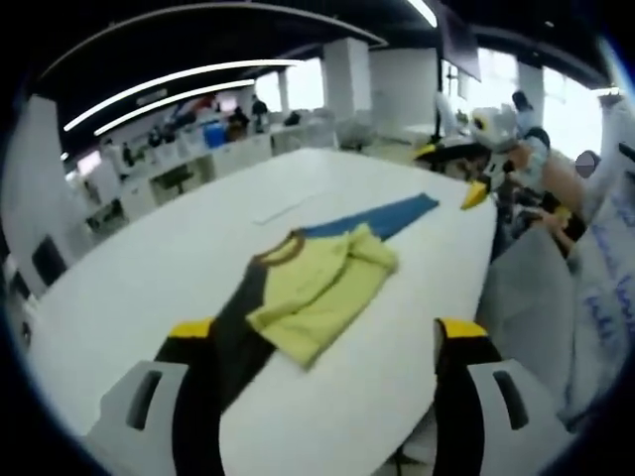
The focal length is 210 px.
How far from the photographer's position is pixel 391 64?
11.645 feet

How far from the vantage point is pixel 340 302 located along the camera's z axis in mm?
349

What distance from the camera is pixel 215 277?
41.8cm

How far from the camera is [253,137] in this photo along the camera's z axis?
226.1 centimetres

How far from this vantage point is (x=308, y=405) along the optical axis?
8.29 inches

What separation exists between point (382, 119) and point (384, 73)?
3.906 ft

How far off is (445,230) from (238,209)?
0.649 meters

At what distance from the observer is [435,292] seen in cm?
35.1

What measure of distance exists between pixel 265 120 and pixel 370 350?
9.719ft

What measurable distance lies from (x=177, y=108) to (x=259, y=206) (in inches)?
237.75

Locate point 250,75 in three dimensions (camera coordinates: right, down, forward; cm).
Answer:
(-223.6, -465.7, 471.0)

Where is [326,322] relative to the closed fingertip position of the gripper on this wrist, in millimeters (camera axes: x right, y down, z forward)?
(4, 93, 191)

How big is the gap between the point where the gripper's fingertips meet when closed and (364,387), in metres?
0.199

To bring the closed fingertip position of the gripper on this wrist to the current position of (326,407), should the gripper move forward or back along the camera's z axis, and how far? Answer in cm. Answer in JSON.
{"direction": "forward", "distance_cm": 8.3}

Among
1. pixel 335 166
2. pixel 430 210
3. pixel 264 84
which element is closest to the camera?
pixel 430 210

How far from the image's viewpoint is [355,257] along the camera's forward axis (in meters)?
0.441

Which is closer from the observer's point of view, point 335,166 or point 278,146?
point 335,166

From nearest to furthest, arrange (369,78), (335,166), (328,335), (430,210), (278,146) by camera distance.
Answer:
(328,335), (430,210), (335,166), (278,146), (369,78)

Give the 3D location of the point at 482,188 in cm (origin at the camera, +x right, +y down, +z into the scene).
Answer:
(20.9, -5.8, 22.0)

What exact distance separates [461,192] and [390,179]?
297 millimetres

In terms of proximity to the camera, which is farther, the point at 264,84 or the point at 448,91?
the point at 264,84

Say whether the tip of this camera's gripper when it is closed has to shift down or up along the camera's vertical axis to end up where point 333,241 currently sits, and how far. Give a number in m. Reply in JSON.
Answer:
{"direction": "up", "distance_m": 0.030}

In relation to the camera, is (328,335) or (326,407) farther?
(328,335)

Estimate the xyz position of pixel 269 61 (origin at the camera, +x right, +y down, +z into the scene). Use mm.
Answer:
(-1478, -4471, 4049)

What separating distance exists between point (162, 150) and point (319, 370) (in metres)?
2.423

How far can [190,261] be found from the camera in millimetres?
464

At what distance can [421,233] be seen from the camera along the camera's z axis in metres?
0.502
